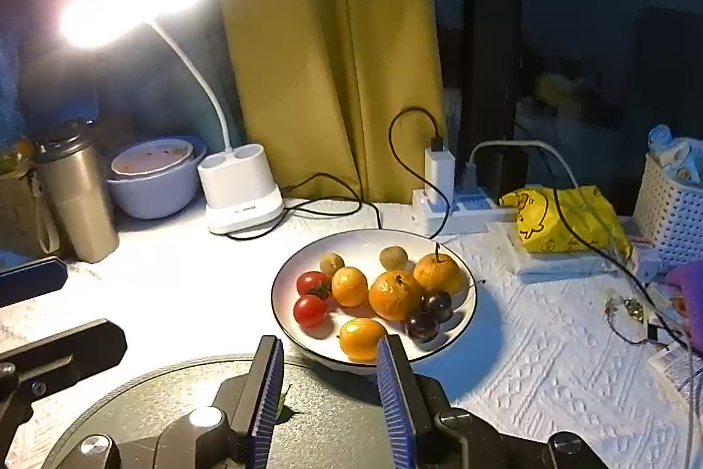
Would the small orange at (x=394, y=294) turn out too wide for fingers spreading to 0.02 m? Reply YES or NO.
YES
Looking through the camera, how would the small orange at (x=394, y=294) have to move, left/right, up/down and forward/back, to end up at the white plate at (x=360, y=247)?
left by 0.02 m, up by 0.04 m, forward by 0.09 m
